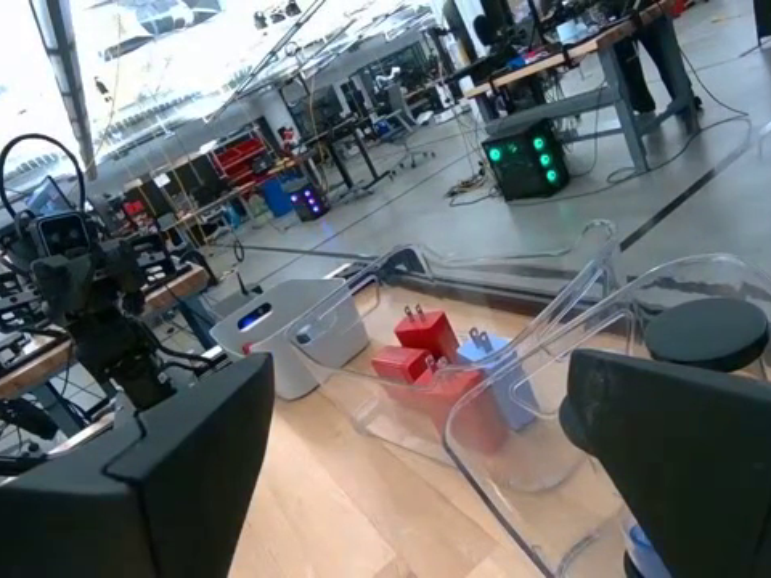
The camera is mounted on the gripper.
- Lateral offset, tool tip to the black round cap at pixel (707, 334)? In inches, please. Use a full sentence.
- The off-center distance of the black round cap at pixel (707, 334) from the gripper centerline is 4.9 in right.
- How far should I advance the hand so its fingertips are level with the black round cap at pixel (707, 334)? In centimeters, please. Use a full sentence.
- Along the gripper's pointing direction, the black round cap at pixel (707, 334) lies ahead of the fingertips by 9.6 cm.
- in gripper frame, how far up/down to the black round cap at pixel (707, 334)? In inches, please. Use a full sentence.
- For the arm to point straight at the black round cap at pixel (707, 334), its up/down shift in the gripper frame is 1.4 in down.
